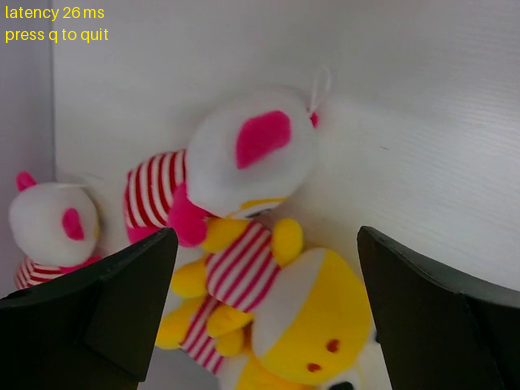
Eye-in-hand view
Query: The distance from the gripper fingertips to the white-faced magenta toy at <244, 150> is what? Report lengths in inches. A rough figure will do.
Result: Roughly 2 inches
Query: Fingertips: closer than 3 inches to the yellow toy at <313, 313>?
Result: No
